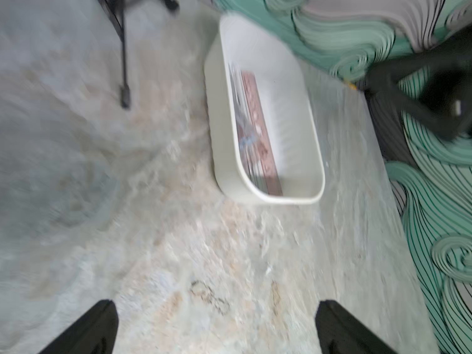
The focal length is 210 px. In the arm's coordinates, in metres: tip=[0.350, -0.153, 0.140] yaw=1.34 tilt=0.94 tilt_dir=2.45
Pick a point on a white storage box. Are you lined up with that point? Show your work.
White storage box: at (244, 47)
Where the gripper would land if it went straight down: (143, 289)
Offset right in the picture ≈ 0.109 m
Offset up in the picture ≈ 0.323 m
Picture right, in the arm's axes = (cos(yaw), sin(yaw)) = (cos(1.34), sin(1.34)) = (0.229, 0.973)
Picture up, in the arm's axes = (-sin(yaw), cos(yaw)) = (-0.973, 0.229)
Move = offset right × picture right + offset up × picture up = 0.109 × (0.229, 0.973) + 0.323 × (-0.973, 0.229) = (-0.289, 0.180) m
New position = tip + move = (0.350, -0.153) + (-0.289, 0.180) = (0.061, 0.027) m
Distance to move = √((-0.289)² + 0.180²) = 0.340 m
Lined up (within 0.02 m)? 0.340 ≥ 0.02, so no
